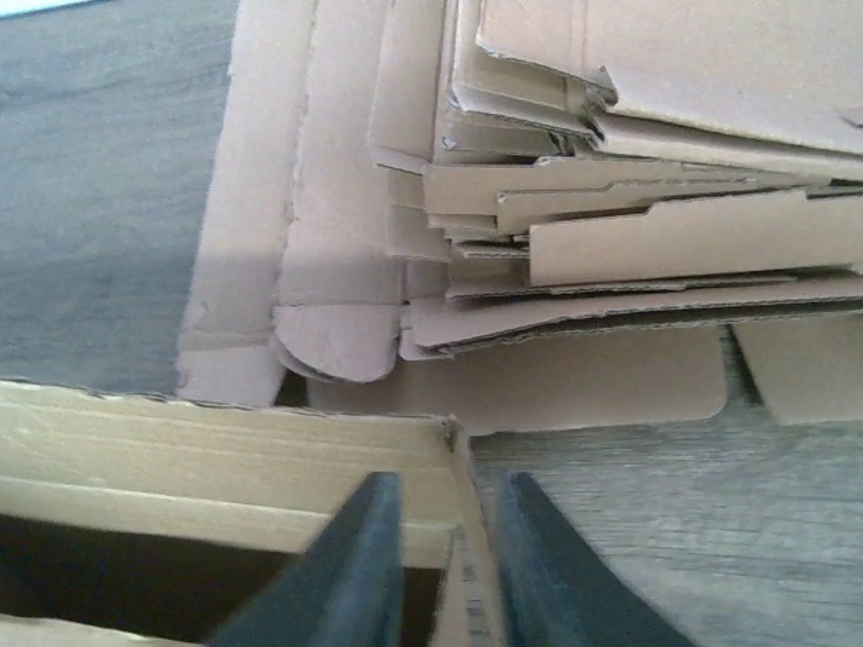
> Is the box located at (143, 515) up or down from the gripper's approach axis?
down
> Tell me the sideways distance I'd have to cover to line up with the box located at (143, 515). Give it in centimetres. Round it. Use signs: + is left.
+9
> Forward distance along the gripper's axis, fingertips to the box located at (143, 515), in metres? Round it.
0.04
